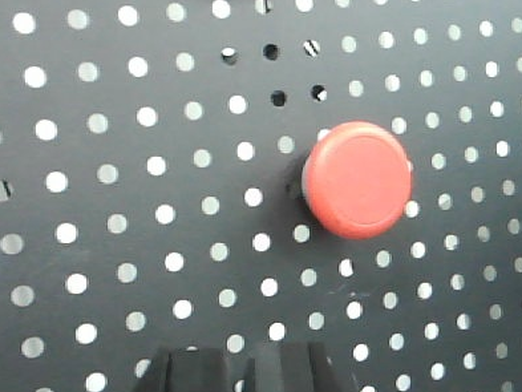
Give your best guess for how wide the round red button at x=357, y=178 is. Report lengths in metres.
0.038 m
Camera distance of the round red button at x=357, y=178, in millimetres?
217 mm
